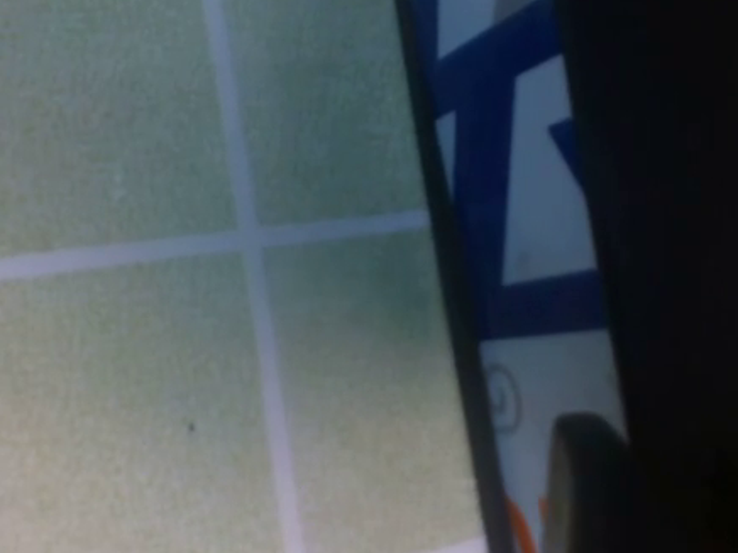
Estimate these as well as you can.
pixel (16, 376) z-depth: 124 millimeters
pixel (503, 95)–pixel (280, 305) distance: 41 millimeters
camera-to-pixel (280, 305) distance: 140 millimeters
